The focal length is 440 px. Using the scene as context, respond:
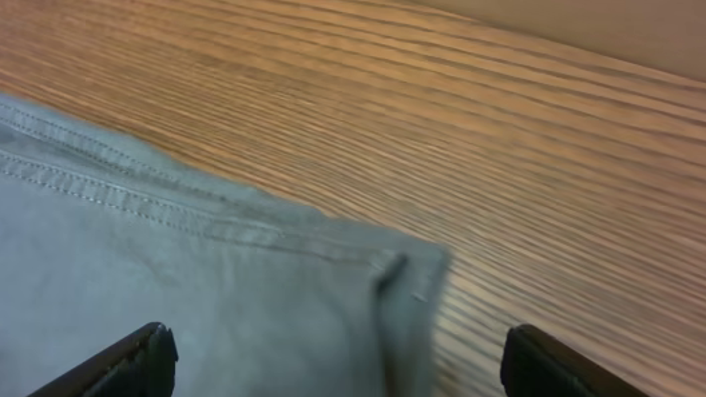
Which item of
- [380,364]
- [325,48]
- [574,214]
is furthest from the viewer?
[325,48]

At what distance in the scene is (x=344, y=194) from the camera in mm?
188

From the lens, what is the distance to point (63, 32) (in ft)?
0.783

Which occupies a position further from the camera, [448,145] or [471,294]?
[448,145]

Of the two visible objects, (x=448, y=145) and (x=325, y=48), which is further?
(x=325, y=48)

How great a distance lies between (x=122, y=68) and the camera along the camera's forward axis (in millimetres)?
225

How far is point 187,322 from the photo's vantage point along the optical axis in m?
0.168

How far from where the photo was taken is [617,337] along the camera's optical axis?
15.9cm

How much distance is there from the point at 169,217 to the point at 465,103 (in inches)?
5.69

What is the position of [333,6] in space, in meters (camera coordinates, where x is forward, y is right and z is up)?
(0.236, -0.011, 0.106)

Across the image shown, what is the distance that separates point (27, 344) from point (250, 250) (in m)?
0.094

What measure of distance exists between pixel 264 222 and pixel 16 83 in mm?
166

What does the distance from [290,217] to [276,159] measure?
30 millimetres

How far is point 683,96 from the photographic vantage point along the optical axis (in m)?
0.200

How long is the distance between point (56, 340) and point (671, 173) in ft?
0.852

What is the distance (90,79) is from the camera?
0.732 ft

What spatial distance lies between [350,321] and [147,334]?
0.305ft

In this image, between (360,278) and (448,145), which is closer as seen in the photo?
(360,278)

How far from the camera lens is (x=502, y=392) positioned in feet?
0.503

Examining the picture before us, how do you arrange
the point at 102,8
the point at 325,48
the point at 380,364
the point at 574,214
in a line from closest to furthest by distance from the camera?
1. the point at 380,364
2. the point at 574,214
3. the point at 325,48
4. the point at 102,8

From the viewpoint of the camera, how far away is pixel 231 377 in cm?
15.9

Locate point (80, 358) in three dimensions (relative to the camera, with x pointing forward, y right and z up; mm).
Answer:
(164, -105, -62)

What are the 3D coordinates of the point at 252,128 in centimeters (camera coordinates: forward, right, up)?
(20.4, -4.8, 3.3)
